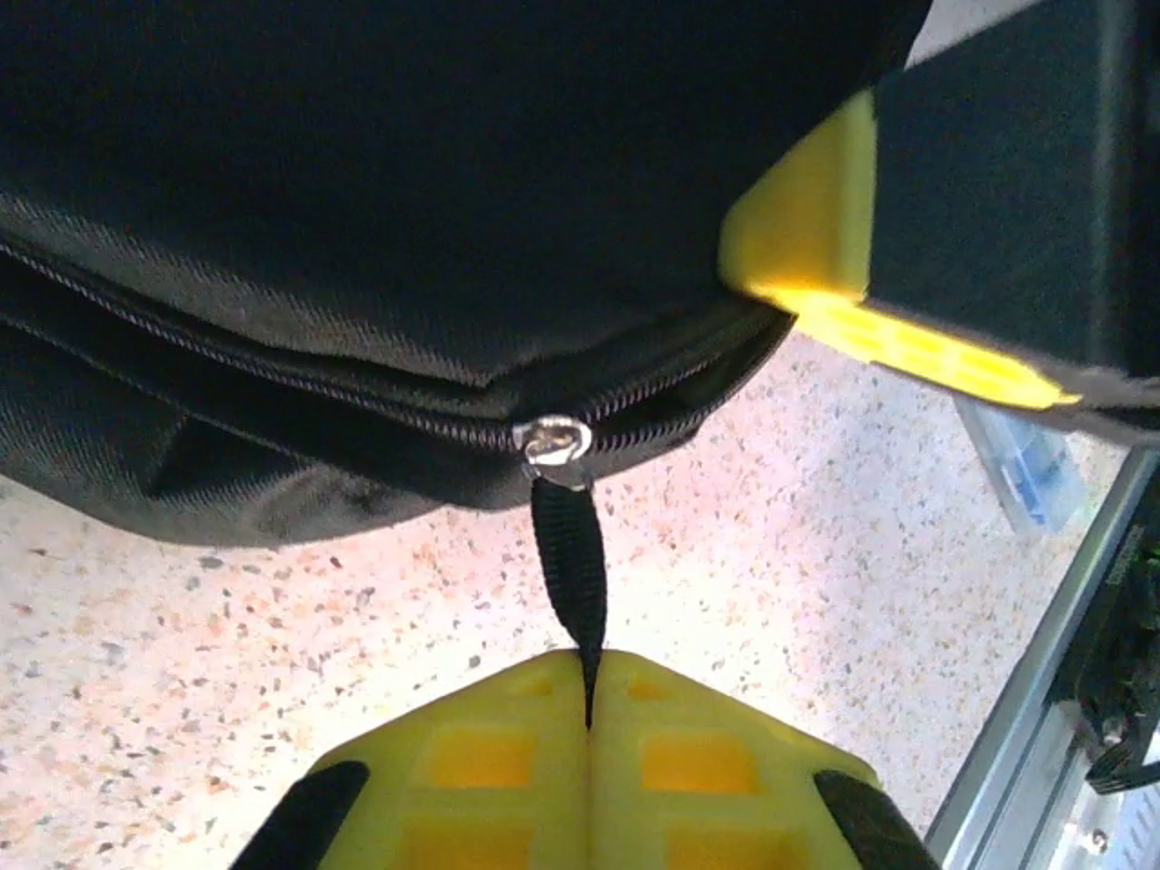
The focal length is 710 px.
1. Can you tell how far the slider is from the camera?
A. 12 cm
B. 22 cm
A
